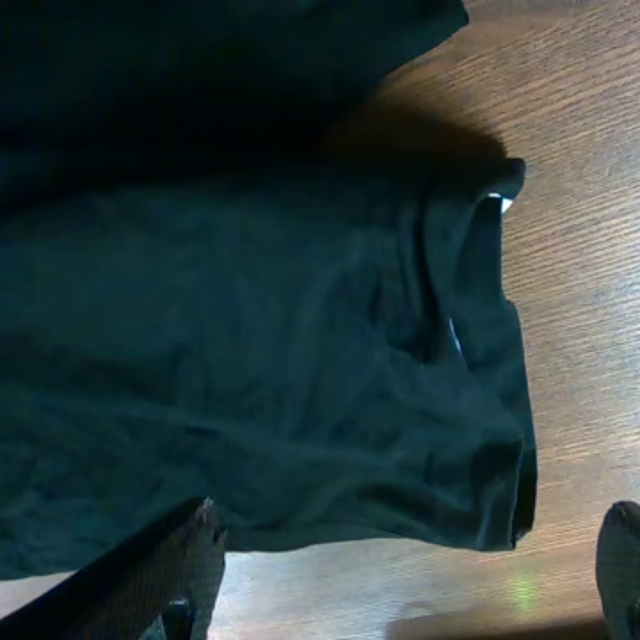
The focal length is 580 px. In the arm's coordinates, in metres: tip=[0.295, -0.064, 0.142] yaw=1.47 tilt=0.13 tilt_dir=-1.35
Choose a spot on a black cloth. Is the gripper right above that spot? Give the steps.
Black cloth: pixel (178, 312)
Where the gripper would land: (456, 250)
Offset right in the picture ~ -0.116 m
Offset up in the picture ~ -0.035 m
Picture right, in the arm's axes = (cos(yaw), sin(yaw)) = (cos(1.47), sin(1.47)) = (0.101, 0.995)
Picture up, in the arm's axes = (-sin(yaw), cos(yaw)) = (-0.995, 0.101)
Move = offset right * picture right + offset up * picture up = -0.116 * (0.101, 0.995) + (-0.035) * (-0.995, 0.101) = (0.023, -0.119) m
New position = tip + move = (0.295, -0.064) + (0.023, -0.119) = (0.318, -0.183) m
Length of the move = sqrt(0.023**2 + (-0.119)**2) = 0.121 m
Lined up (within 0.02 m)? 0.121 >= 0.02, so no
